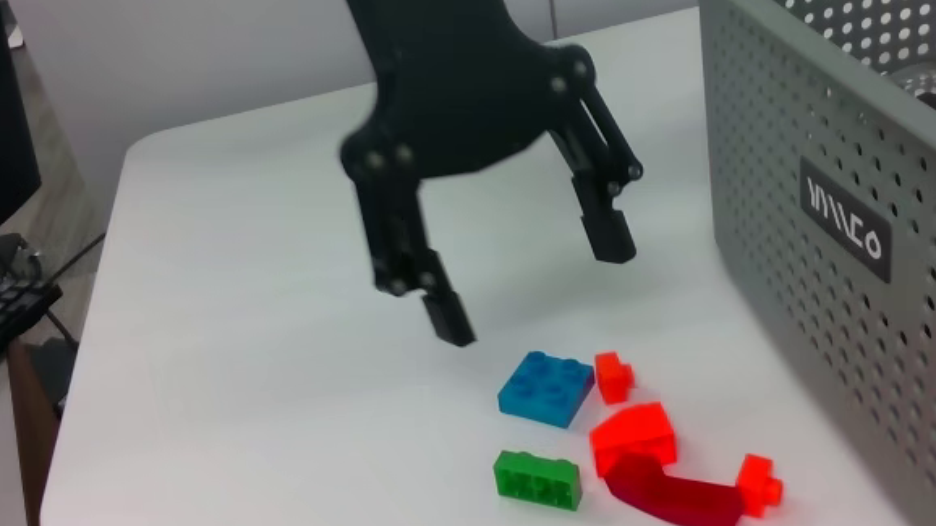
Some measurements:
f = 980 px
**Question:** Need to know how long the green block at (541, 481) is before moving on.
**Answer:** approximately 3.3 cm

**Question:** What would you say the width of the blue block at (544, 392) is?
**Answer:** approximately 3.3 cm

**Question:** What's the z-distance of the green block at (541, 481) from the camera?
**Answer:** approximately 36.7 cm

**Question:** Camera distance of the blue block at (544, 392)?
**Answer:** approximately 41.5 cm

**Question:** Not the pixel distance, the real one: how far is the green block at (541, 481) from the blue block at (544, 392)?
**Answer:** approximately 5.4 cm

